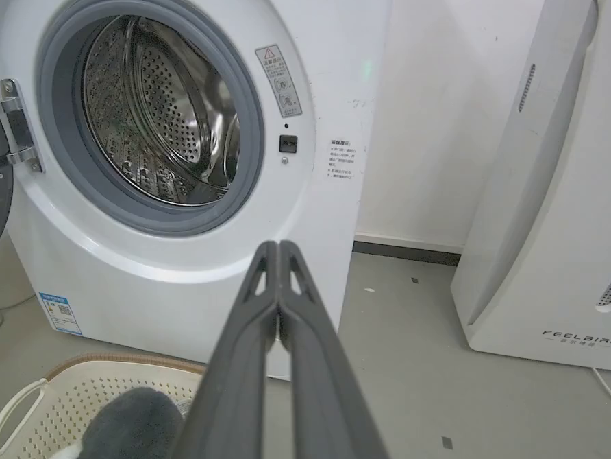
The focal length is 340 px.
- If I drew a straight line from pixel [312, 41] to pixel [418, 323], how long would it be, in m?
- around 0.698m
- Camera-to-pixel [545, 278] range, in m?
- around 0.631m
- Could you figure out which of pixel [264, 152] and pixel [216, 116] is farther away?
- pixel [216, 116]
- Estimate how far from the lens pixel [77, 320] is. Measure in m.
- around 0.643m
